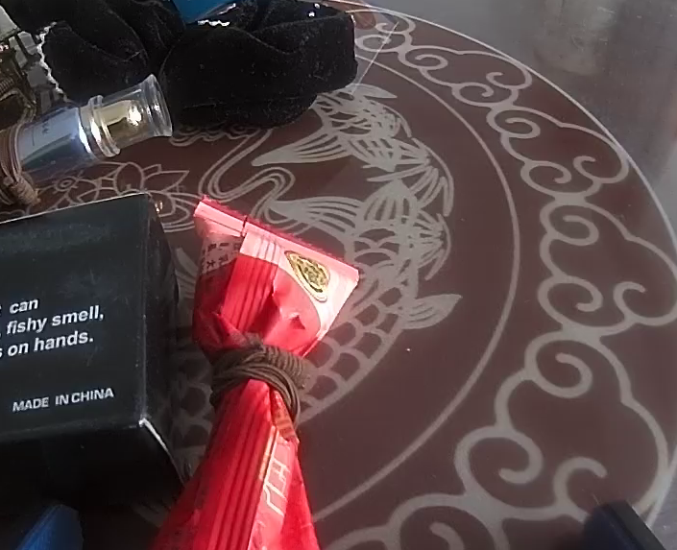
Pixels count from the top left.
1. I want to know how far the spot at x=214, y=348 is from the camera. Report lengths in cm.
Approx. 11.5 centimeters
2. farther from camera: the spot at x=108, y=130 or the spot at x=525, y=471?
The spot at x=108, y=130
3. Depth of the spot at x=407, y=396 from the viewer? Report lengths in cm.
Approx. 14.4 centimeters
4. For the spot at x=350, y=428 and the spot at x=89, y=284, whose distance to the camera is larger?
The spot at x=350, y=428
